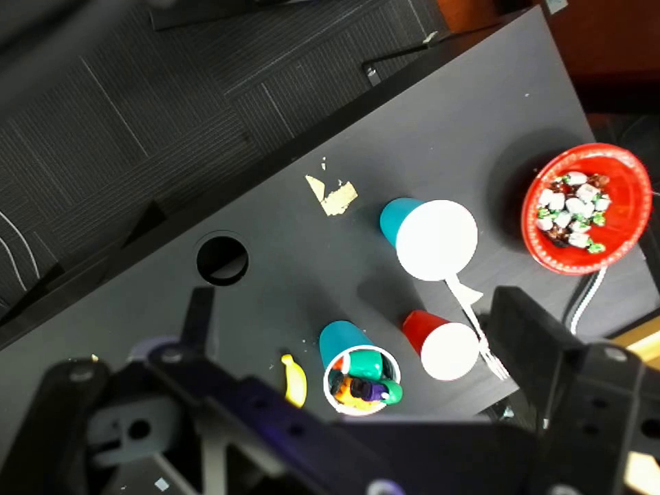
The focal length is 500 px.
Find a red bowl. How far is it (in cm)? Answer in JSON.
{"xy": [601, 159], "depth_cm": 65.9}
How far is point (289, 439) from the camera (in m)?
0.083
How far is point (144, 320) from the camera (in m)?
0.719
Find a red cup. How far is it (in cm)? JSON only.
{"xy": [443, 339], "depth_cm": 63.8}
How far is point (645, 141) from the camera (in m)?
1.516
